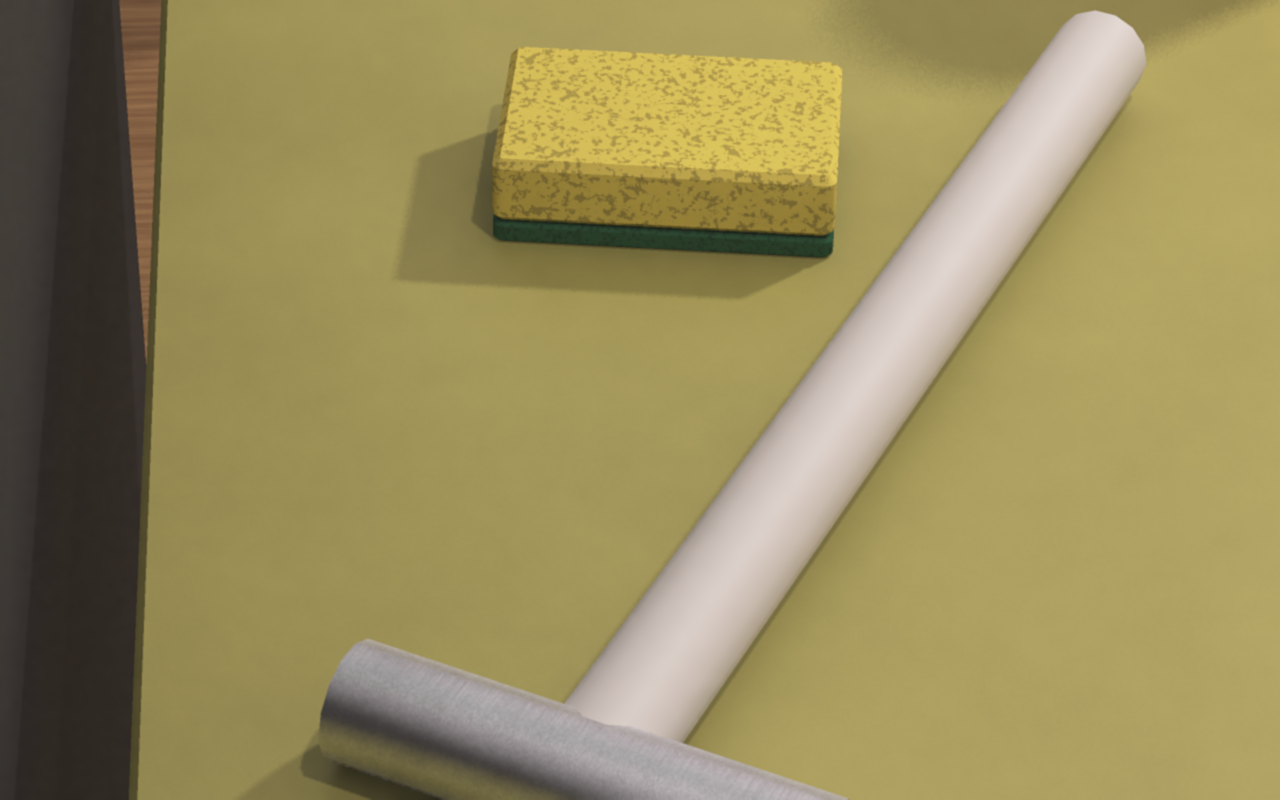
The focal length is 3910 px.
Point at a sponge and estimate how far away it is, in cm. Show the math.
Position in the image: (668, 152)
Endpoints: (496, 142), (837, 160)
Size in the image = sqrt((837 - 496)**2 + (160 - 142)**2) = 341 px
Actual size ~ 8.5 cm
Depth = focal length * actual size / size in the image = 3910 * 8.5 / 341 = 97.5 cm
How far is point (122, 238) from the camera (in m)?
1.309
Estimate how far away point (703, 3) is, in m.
1.073
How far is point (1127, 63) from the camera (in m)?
1.016
